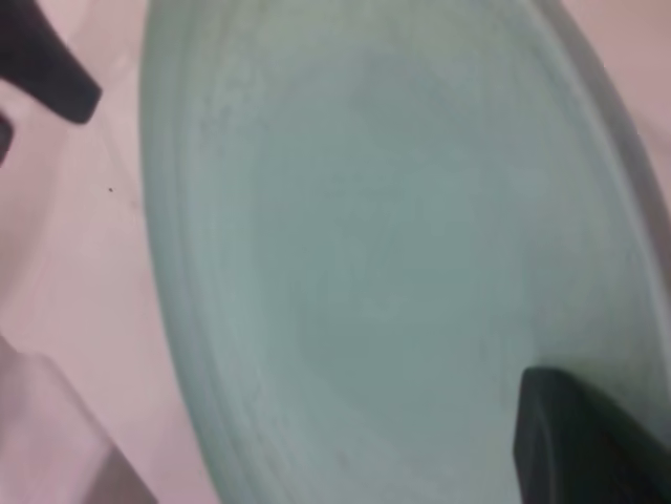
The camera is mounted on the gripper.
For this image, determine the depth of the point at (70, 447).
~452 mm

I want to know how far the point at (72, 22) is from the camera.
~519 mm

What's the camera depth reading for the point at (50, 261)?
~497 mm

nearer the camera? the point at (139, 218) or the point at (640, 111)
The point at (640, 111)

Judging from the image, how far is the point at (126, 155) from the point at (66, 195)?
~70 mm

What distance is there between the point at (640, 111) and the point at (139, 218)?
~318 mm

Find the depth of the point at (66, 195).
~497 mm

